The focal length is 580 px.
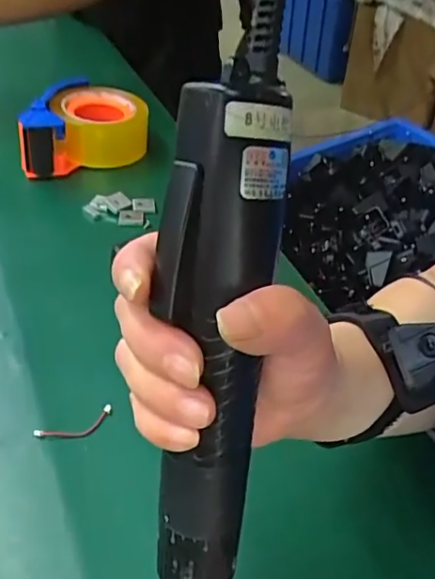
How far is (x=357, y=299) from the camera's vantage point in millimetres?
884

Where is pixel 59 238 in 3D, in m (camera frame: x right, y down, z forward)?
(-0.144, -0.046, 0.530)

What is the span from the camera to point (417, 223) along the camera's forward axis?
93.8 cm

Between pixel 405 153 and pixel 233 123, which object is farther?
pixel 405 153

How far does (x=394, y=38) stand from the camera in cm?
224.5

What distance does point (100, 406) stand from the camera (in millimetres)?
401

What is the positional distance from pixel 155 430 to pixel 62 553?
0.17 m

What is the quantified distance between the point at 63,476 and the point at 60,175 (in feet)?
1.14

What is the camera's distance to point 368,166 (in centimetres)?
106.2

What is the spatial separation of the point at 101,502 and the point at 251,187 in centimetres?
24.9

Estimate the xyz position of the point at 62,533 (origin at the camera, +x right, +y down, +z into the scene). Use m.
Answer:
(-0.090, 0.142, 0.333)

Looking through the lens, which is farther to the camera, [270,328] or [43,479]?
[43,479]

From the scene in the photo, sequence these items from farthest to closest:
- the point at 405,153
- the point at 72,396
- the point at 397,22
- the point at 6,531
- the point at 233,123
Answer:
the point at 397,22 > the point at 405,153 > the point at 72,396 > the point at 6,531 > the point at 233,123

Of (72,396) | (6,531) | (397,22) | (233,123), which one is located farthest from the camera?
(397,22)

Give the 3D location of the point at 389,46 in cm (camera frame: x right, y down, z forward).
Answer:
(67.9, -96.0, 226.7)

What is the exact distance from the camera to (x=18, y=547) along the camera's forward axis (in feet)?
1.07

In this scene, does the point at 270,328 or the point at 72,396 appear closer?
the point at 270,328

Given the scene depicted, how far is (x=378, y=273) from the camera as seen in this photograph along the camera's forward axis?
2.875 feet

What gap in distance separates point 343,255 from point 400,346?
72.5 centimetres

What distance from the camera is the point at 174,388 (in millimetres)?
197

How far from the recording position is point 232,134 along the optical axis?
17.4cm

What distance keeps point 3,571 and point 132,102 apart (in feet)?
1.59
